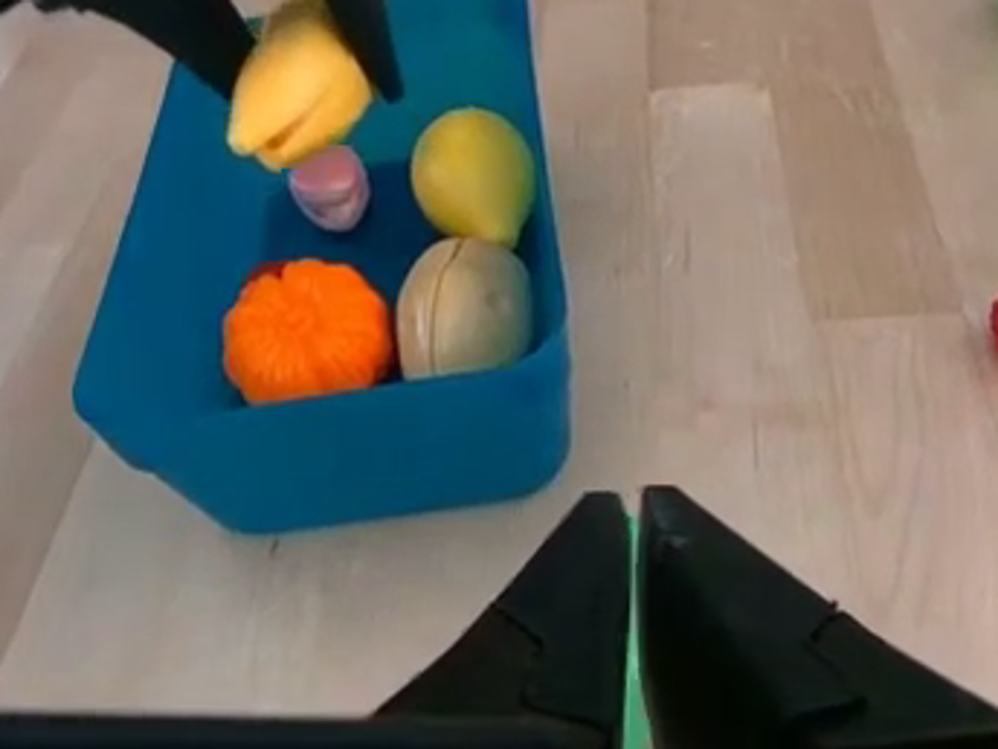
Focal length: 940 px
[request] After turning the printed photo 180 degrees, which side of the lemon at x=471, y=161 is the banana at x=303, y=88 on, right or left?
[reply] right
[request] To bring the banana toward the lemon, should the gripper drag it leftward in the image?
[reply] no
